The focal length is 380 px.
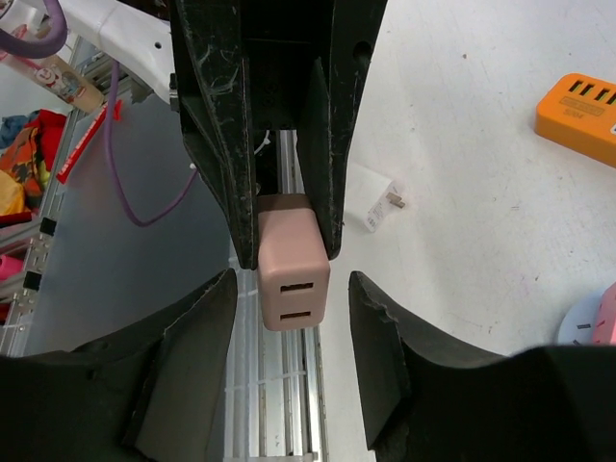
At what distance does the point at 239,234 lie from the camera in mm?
141

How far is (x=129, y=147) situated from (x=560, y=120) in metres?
0.673

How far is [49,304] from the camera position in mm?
630

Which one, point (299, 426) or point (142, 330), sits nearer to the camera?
point (142, 330)

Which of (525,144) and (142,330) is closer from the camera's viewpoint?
(142,330)

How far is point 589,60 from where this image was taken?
1.174 feet

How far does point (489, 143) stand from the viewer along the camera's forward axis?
373 millimetres

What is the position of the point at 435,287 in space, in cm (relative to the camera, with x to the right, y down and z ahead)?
(11.6, 4.6, 34.4)

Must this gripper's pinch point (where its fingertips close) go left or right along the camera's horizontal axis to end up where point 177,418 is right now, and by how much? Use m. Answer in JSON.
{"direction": "left", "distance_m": 0.023}

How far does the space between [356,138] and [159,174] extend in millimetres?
347

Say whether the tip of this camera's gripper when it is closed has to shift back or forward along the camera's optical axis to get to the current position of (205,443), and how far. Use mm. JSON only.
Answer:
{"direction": "back", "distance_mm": 44}

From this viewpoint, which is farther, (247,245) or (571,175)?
(571,175)

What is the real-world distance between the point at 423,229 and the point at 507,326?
0.379 feet

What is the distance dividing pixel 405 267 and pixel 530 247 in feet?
0.354

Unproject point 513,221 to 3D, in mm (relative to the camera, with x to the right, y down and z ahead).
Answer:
(183, -13, 334)

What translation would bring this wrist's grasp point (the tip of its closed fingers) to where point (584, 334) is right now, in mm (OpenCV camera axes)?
(196, 51, 107)

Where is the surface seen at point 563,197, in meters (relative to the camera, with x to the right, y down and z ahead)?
(0.220, -0.034, 0.322)

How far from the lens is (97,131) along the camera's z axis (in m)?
0.791

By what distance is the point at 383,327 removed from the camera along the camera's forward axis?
89 mm

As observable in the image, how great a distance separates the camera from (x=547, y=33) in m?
0.389

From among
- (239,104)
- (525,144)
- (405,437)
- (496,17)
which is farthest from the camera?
(496,17)

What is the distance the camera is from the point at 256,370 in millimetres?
398

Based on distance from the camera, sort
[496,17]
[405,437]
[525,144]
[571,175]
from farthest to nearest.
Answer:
[496,17]
[525,144]
[571,175]
[405,437]

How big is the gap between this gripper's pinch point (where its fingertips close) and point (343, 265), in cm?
25.2

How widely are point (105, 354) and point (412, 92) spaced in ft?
1.479

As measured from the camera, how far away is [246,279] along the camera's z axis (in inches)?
17.80

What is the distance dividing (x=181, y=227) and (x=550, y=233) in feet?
1.478
